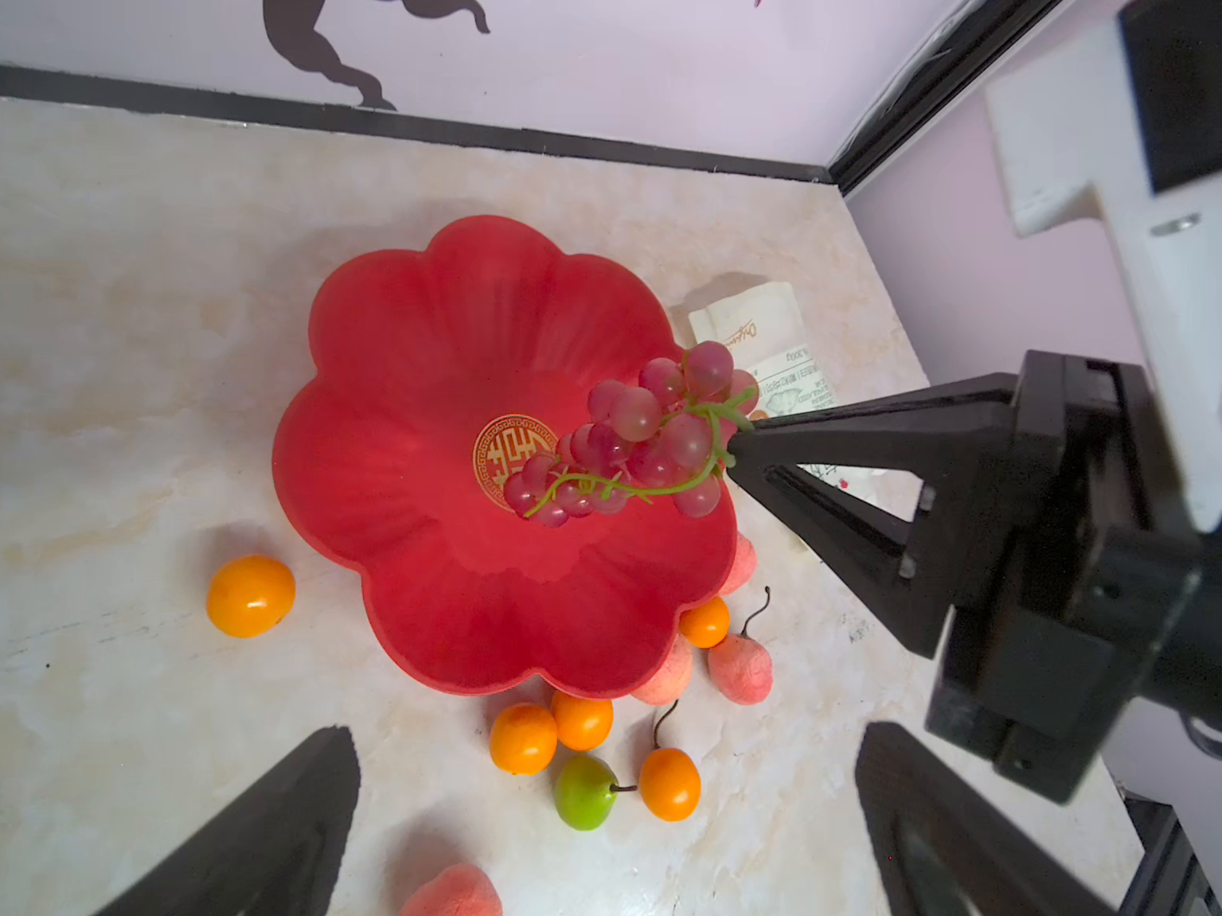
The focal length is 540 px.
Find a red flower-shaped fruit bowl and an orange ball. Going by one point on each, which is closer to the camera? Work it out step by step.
Red flower-shaped fruit bowl: pixel (464, 340), depth ≈ 32.8 cm
Orange ball: pixel (581, 718), depth ≈ 27.0 cm
Depths: 27.0 < 32.8
Closer to the camera: orange ball
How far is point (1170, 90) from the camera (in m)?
0.091
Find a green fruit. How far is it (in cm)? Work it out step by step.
Location: (581, 790)
Edges: (556, 780), (613, 805)
Size in pixels = √((613 − 556)² + (805 − 780)²) = 62 px
Actual size ≈ 3.0 cm
Distance from the camera = focal length × actual size / size in pixels = 540 × 3.0 / 62 = 26.1 cm
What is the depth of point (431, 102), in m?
0.396
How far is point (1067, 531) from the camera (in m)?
0.119
